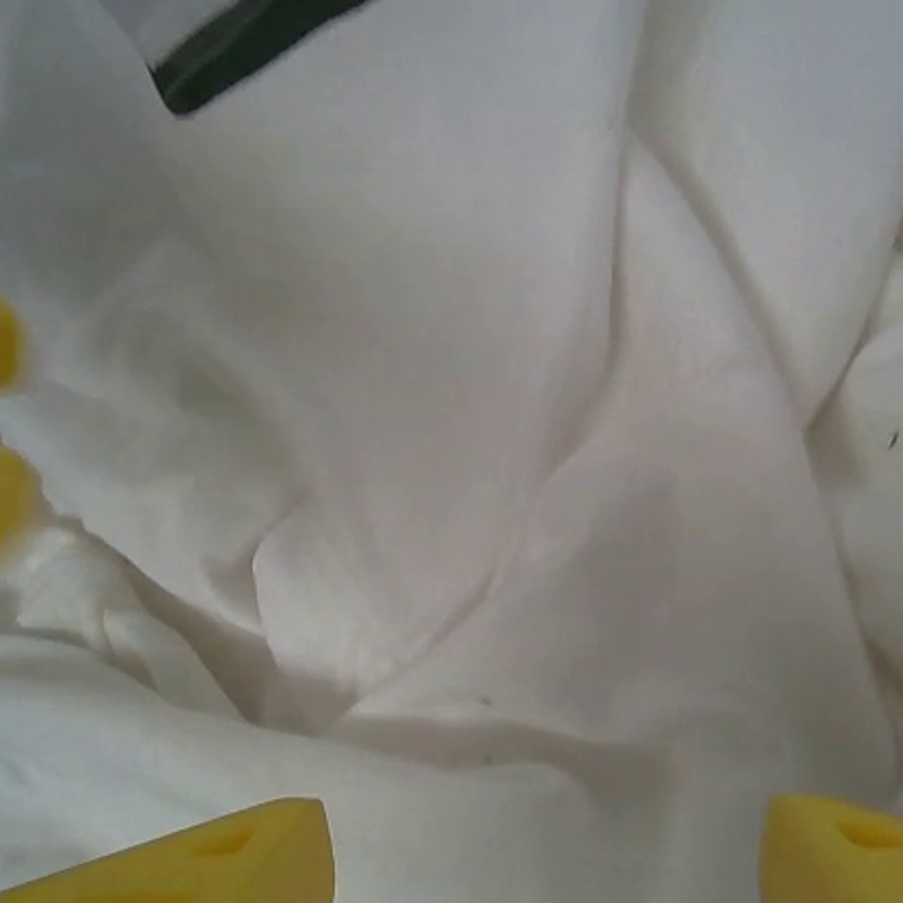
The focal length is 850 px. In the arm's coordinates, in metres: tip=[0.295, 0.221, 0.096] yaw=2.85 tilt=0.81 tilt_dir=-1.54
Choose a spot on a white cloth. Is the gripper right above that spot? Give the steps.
White cloth: pixel (586, 426)
Spot straight below the gripper: (661, 818)
Offset right in the image: about -0.009 m
Offset up in the image: about 0.074 m
Image right, in the arm's axes = (cos(yaw), sin(yaw)) = (cos(2.85), sin(2.85)) = (-0.958, 0.287)
Image up, in the arm's axes = (-sin(yaw), cos(yaw)) = (-0.287, -0.958)
Move = offset right * image right + offset up * image up = -0.009 * (-0.958, 0.287) + 0.074 * (-0.287, -0.958) = (-0.013, -0.073) m
Goal = tip + move = (0.295, 0.221) + (-0.013, -0.073) = (0.282, 0.148) m
Distance to move = sqrt((-0.013)^2 + (-0.073)^2) = 0.074 m
Lined up (within 0.02 m)? 0.074 >= 0.02, so no
